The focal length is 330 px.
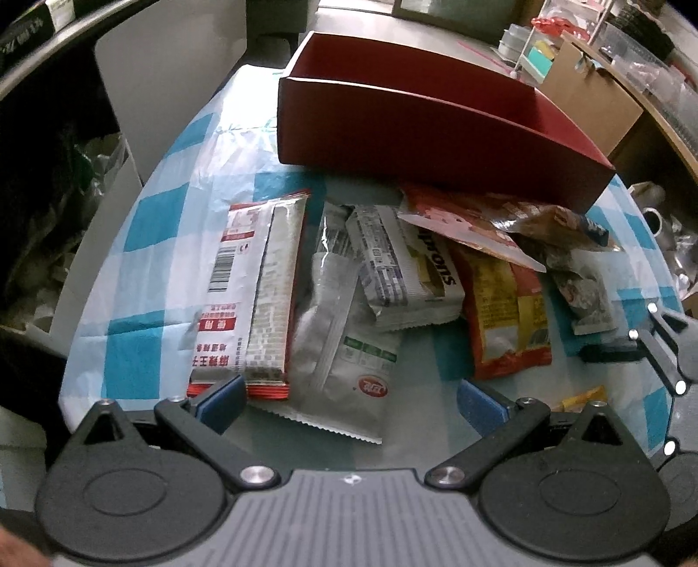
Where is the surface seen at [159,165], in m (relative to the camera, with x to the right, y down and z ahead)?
(-0.180, -0.130, 0.244)

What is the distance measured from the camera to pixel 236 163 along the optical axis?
0.233 metres

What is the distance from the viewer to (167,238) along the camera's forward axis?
20.6cm

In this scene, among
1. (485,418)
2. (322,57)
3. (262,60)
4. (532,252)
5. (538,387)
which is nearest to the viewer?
(485,418)

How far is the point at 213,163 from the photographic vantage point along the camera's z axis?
23.1cm

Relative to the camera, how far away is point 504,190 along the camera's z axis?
0.782 ft

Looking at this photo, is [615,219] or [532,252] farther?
[615,219]

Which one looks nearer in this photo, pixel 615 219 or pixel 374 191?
pixel 374 191

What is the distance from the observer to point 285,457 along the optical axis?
0.534 feet

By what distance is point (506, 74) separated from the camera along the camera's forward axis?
106.5 cm

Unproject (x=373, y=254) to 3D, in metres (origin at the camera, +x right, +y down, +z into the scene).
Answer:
(0.012, -0.027, 0.174)

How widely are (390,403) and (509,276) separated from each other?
109mm

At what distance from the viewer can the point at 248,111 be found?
0.892 ft

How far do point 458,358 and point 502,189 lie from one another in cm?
14.7

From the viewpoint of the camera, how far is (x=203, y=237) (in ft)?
0.678

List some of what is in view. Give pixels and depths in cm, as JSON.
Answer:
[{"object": "blue-and-white checked cloth", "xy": [144, 279], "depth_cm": 19.4}, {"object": "dark red cardboard box", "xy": [419, 131], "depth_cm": 20.3}, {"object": "red logo", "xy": [373, 387], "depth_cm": 17.4}, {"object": "long red-and-white packet", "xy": [253, 297], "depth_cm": 17.5}]

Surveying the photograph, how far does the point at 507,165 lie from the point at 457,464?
9.13 inches

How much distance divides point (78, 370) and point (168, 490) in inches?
7.87
